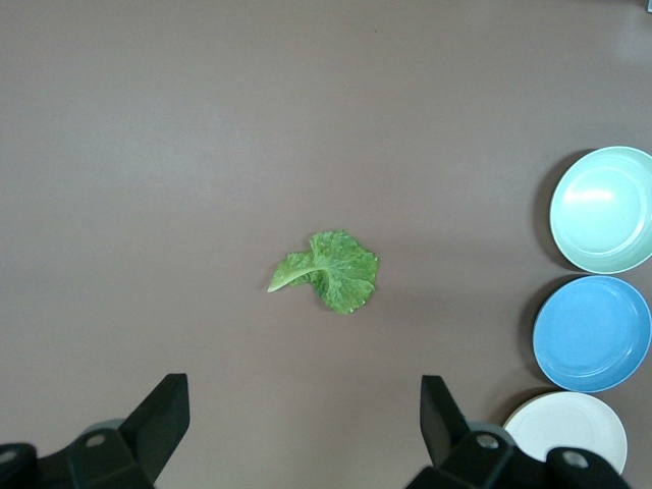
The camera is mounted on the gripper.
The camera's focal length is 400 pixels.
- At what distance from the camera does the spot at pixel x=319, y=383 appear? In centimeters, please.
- roughly 65.6 centimeters
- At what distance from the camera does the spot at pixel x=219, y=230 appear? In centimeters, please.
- roughly 61.5 centimeters
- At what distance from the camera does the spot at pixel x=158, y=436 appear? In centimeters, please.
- roughly 12.5 centimeters
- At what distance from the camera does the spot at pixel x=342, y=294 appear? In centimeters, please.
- roughly 62.0 centimeters
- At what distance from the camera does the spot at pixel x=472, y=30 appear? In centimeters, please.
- roughly 59.1 centimeters
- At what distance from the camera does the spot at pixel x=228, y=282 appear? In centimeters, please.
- roughly 62.7 centimeters
